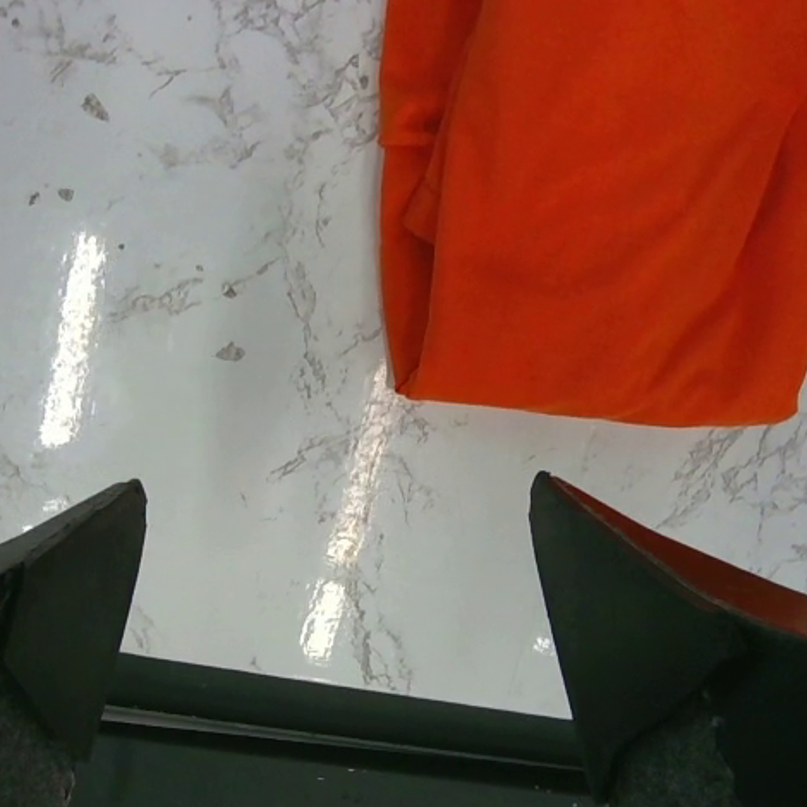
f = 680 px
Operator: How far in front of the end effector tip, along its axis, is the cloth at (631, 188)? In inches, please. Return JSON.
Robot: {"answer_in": 5.7}
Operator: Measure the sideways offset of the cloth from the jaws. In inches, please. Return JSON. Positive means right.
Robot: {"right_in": 4.4}
